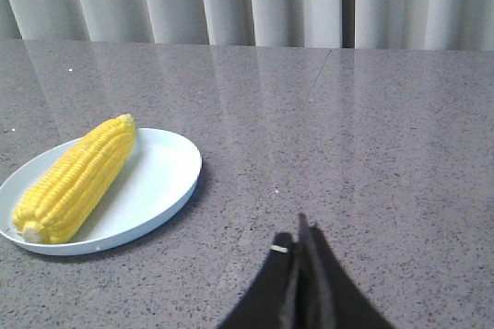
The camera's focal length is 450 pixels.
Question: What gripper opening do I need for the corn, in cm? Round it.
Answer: Around 5 centimeters.

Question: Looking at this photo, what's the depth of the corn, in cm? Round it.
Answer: Around 36 centimeters.

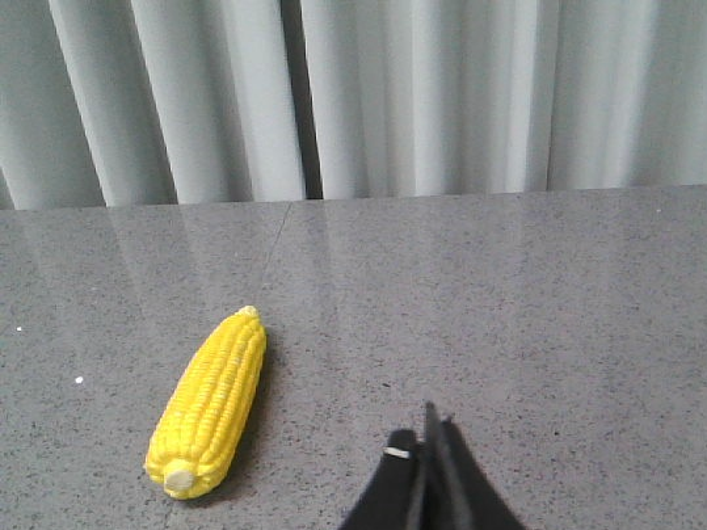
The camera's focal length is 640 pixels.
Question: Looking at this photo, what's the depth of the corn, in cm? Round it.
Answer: Around 37 centimeters.

